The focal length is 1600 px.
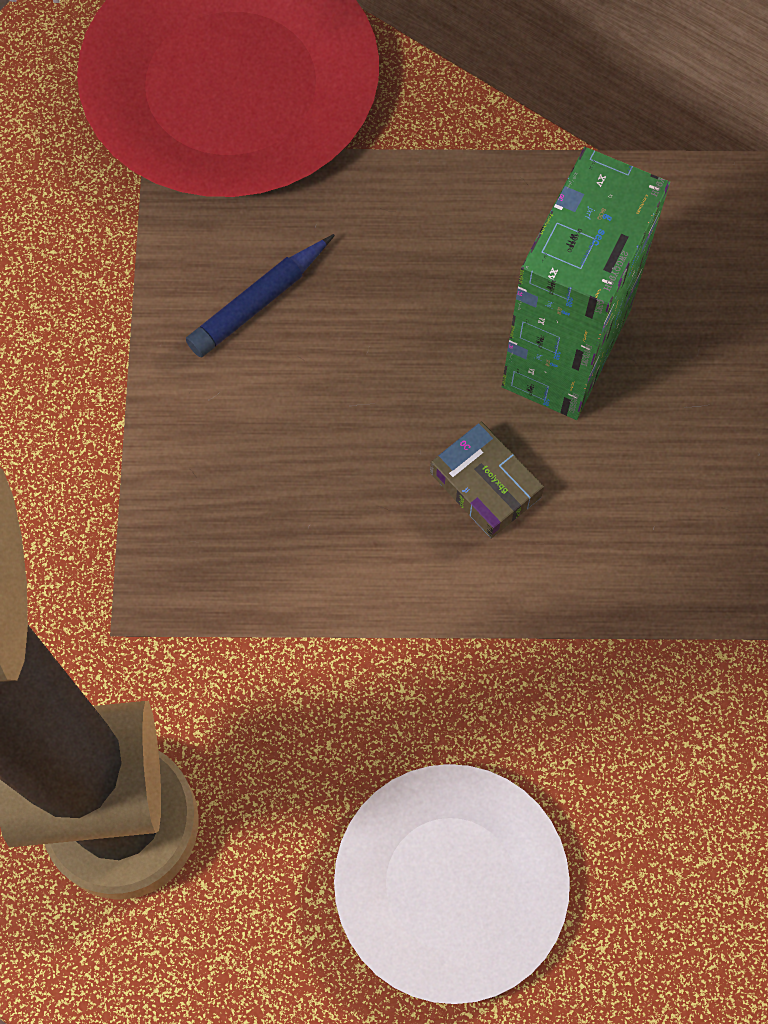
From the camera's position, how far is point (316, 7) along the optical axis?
1258 millimetres

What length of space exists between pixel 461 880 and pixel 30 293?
1.734 feet

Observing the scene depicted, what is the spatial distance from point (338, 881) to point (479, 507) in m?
0.269

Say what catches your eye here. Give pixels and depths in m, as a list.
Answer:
- box [486,479]: 1.107 m

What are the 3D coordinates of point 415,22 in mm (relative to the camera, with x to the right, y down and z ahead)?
(34, -534, 1747)

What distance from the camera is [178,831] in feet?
3.312

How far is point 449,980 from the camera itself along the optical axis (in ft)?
3.279

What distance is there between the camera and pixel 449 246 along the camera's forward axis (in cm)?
119.8

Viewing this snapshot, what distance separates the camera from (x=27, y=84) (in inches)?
49.17

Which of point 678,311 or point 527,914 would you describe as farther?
point 678,311

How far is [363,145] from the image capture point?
123.0 cm

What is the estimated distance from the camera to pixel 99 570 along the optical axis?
110.8 cm

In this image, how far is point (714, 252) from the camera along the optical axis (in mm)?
1197

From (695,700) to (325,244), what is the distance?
1.398 ft

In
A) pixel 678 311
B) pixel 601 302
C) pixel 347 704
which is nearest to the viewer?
pixel 601 302

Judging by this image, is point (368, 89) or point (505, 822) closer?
point (505, 822)

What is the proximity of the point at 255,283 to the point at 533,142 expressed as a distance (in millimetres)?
247

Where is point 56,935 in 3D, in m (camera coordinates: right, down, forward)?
(-0.209, 0.270, 1.021)
